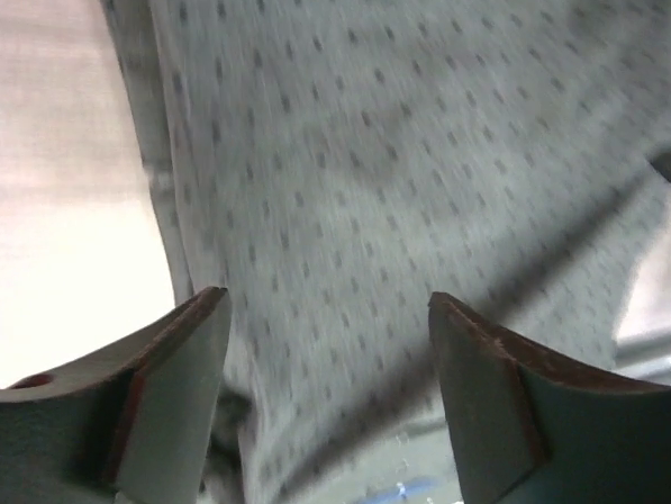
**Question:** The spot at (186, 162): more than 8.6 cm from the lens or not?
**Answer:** yes

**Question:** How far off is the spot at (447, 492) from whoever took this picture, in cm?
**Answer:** 40.1 cm

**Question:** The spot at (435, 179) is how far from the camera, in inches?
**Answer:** 10.1 in

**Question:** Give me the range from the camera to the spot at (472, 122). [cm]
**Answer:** 25.5 cm

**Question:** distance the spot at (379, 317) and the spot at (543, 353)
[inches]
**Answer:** 7.2 in

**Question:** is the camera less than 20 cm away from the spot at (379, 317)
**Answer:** no

